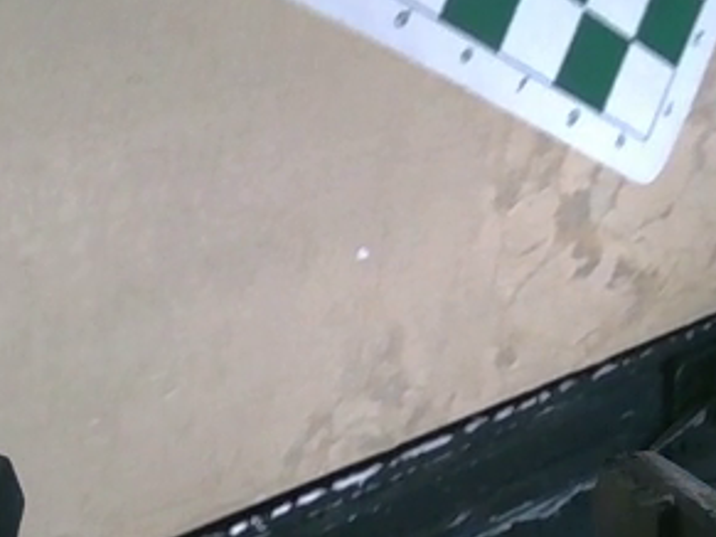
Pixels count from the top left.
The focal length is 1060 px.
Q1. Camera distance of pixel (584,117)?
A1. 19.4 inches

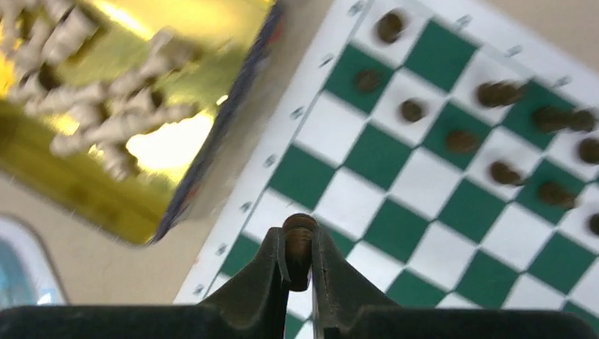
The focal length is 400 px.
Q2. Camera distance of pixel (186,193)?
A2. 9.2 inches

